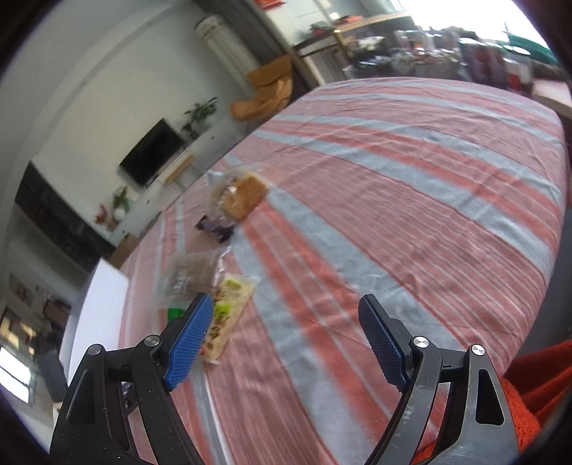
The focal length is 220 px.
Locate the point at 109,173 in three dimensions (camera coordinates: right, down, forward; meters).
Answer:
(-2.396, -0.870, 2.253)

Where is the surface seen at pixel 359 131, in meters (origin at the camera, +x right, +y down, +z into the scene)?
(0.122, -0.170, 0.312)

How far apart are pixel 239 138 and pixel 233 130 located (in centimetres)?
13.7

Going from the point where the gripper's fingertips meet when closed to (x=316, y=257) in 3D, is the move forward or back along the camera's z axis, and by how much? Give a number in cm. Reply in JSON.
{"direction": "forward", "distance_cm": 8.1}

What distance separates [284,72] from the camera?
1.887 metres

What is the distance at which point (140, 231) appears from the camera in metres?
2.636

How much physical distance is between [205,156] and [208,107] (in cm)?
67.3

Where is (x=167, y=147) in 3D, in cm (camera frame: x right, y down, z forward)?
(-153.0, -118.2, 245.4)

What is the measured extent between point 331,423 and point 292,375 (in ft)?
0.168

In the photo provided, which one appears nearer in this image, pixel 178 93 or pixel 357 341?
pixel 357 341

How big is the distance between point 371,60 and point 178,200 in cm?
90.1

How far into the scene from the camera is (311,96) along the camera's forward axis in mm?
593

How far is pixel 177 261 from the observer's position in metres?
0.296

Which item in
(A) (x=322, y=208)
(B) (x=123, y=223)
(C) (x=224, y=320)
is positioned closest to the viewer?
(C) (x=224, y=320)

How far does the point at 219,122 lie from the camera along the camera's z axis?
98.44 inches

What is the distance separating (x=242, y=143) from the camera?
24.34 inches

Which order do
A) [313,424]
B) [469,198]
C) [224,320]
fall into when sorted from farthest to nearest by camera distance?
[224,320] > [469,198] > [313,424]

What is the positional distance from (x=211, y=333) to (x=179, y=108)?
305.1cm

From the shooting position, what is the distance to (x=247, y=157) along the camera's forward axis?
19.74 inches

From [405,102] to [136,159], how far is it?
3.082 meters

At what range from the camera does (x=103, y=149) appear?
2.088 meters

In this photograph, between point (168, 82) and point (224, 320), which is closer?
point (224, 320)

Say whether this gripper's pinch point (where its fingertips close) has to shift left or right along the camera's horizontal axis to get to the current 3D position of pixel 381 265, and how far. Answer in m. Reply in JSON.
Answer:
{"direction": "right", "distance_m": 0.079}

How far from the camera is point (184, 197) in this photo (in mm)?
608

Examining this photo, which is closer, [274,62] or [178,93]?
[274,62]

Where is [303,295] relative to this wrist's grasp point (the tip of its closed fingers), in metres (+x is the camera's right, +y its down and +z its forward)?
(0.017, 0.015, 0.062)

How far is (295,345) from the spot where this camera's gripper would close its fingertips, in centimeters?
6.3
